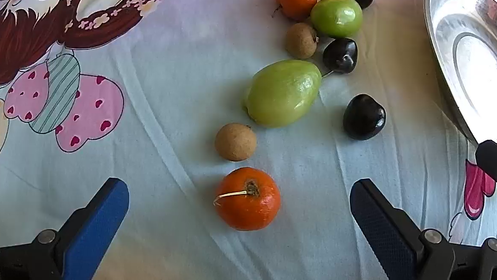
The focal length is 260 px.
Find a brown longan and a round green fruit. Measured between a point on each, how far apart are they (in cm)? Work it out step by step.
Brown longan: at (235, 141), depth ≈ 15.0 cm
Round green fruit: at (336, 15), depth ≈ 16.8 cm
Offset in the image plane ≈ 11.1 cm
Depth offset = 16.8 − 15.0 = 1.8 cm
Straight-line distance = √(offset in the image plane² + depth offset²) = √(11.1² + 1.8²) = 11.2 cm
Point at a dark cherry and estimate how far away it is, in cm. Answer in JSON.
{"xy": [364, 116], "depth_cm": 15.4}
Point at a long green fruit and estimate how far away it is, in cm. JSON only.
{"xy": [283, 93], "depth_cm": 15.0}
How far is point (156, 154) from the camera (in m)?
0.165
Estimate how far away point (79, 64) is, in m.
0.192
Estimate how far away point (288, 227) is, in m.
0.146
